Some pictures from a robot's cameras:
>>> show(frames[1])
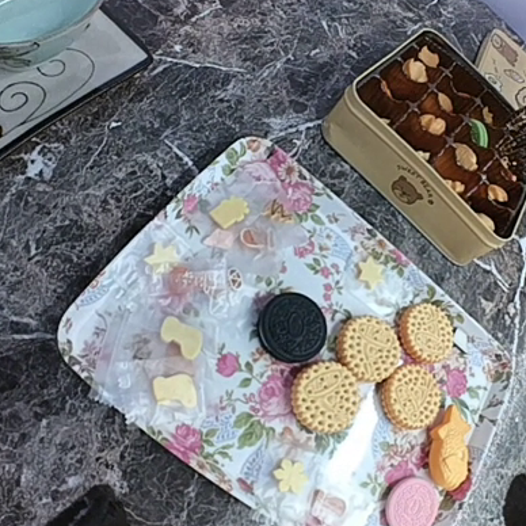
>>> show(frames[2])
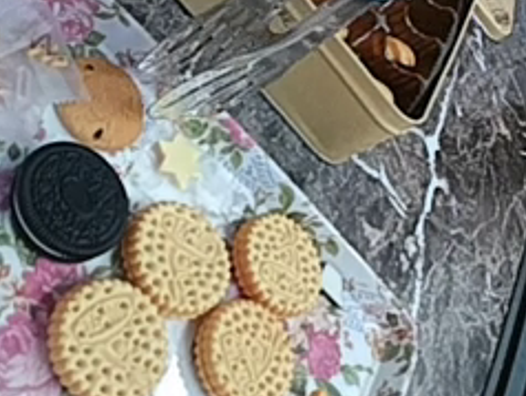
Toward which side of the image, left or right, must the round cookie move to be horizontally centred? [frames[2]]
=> Right.
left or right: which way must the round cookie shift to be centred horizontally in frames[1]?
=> Left.
